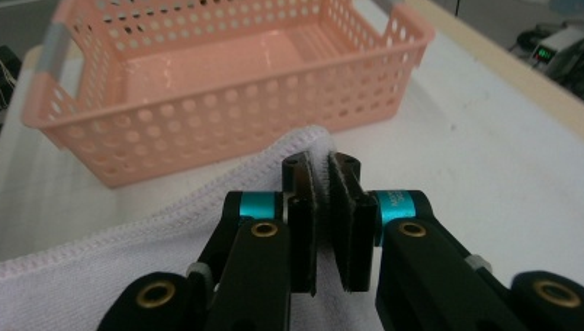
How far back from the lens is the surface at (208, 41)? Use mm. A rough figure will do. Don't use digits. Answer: Three hundred ninety-seven millimetres.
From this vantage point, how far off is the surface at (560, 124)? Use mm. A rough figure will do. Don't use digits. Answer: Two hundred ninety-three millimetres.
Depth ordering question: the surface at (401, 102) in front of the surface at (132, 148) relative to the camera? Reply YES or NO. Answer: NO.
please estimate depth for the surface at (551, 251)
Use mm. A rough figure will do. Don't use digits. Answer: Two hundred fifteen millimetres.
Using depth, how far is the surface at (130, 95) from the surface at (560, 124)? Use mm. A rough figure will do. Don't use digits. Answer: Four hundred twenty-eight millimetres.
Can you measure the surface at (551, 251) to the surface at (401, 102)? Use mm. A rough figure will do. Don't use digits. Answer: One hundred seventy-two millimetres.
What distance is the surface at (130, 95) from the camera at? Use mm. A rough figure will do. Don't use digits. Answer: Three hundred forty-two millimetres.
